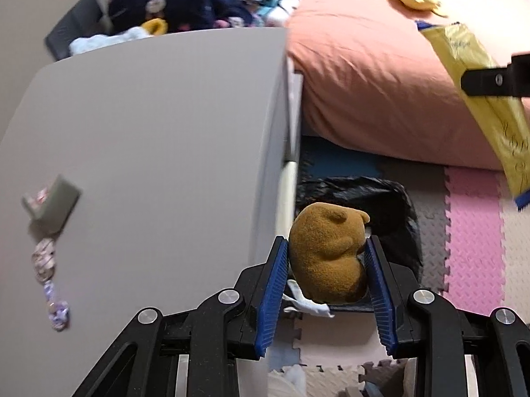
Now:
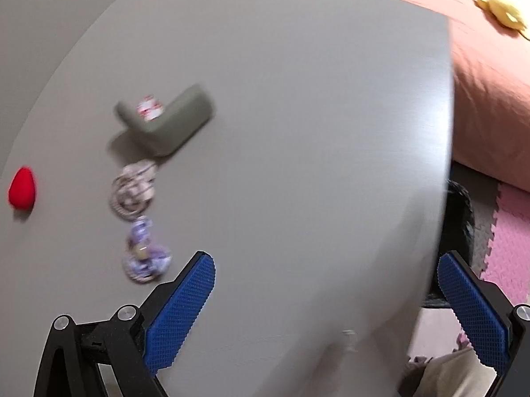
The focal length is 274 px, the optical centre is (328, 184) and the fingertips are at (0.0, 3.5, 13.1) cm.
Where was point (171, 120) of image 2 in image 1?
[49, 206]
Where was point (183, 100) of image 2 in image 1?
[53, 189]
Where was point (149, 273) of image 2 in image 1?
[61, 322]
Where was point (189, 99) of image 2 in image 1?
[56, 187]
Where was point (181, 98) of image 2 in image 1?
[52, 188]
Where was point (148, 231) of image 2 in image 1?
[53, 291]
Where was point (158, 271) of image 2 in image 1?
[63, 320]
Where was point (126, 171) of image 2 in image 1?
[37, 248]
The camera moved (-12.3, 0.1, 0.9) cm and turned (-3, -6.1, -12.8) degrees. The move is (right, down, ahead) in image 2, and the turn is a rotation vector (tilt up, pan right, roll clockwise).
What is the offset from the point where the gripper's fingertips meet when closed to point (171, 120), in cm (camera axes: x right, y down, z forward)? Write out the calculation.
In image 1: (49, 206)
Lens distortion: too large to triangulate
Depth by eye ≈ 15.7 cm
Right of the camera ≈ -10.4 cm
Down from the camera ≈ -4.3 cm
Offset = (right, down, depth) − fingertips = (-10.4, -4.3, 15.7) − (0.0, 3.5, 13.1) = (-10.4, -7.8, 2.6) cm
Between the fingers? no
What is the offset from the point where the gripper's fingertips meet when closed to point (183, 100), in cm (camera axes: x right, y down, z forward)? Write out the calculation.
In image 1: (53, 189)
Lens distortion: too large to triangulate
Depth by eye ≈ 16.0 cm
Right of the camera ≈ -9.8 cm
Down from the camera ≈ -5.7 cm
Offset = (right, down, depth) − fingertips = (-9.8, -5.7, 16.0) − (0.0, 3.5, 13.1) = (-9.8, -9.2, 2.9) cm
Between the fingers? no
